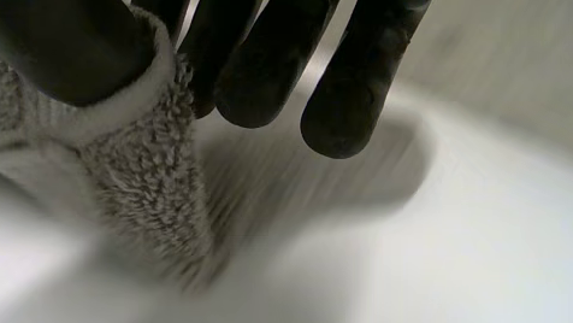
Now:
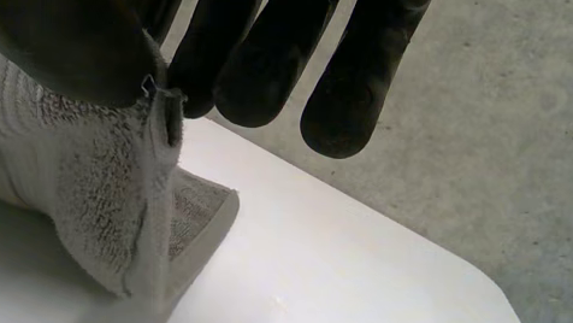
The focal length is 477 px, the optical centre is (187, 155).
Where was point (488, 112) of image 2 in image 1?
out of view
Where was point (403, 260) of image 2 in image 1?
out of view
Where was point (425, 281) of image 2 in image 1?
out of view
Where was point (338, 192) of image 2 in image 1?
out of view
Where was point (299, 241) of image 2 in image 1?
out of view
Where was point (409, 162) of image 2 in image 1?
out of view
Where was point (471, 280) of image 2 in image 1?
out of view
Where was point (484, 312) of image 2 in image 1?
out of view
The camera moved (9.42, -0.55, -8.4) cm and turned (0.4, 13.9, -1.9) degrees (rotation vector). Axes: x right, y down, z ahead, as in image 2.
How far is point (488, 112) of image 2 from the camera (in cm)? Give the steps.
Match in image 1: out of view, so can't triangulate
Depth by eye: about 60.3 cm
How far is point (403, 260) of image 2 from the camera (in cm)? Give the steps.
Match in image 1: out of view, so can't triangulate
Depth by eye: about 54.3 cm
